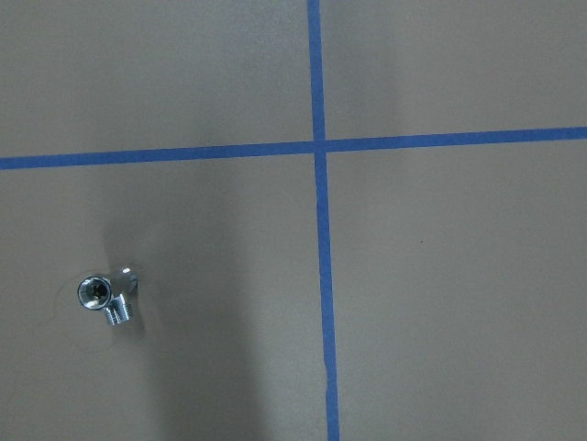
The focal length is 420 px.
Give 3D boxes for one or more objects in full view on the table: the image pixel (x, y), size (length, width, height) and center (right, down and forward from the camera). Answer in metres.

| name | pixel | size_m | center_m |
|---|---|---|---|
| silver metal pipe fitting | [109, 293] | [0.040, 0.025, 0.058] | [-0.137, 0.058, 0.329] |

